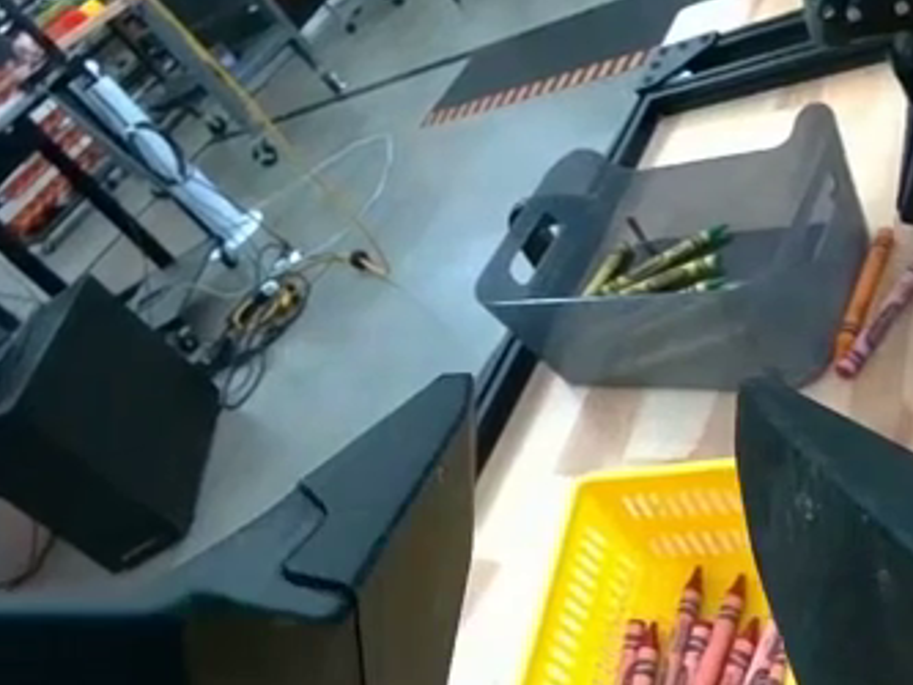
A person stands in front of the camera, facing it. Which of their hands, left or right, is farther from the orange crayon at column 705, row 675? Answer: right
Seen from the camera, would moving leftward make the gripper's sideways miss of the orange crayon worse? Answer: yes
